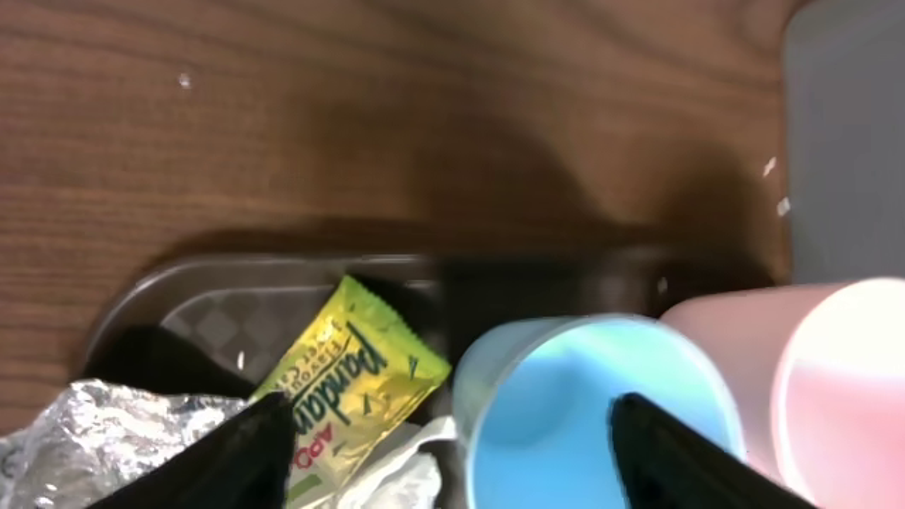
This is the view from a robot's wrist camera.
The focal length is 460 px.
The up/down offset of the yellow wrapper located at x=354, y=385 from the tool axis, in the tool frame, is 0.05 metres down.
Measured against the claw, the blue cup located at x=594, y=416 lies right.
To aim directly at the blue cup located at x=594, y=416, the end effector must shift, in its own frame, down.
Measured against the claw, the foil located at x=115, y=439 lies left.
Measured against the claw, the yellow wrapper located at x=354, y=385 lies left.
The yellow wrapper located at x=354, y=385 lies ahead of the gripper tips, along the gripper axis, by 0.06 metres.
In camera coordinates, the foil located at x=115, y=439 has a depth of 0.15 metres.
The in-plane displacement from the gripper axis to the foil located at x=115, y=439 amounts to 0.11 metres left and 0.05 metres down.
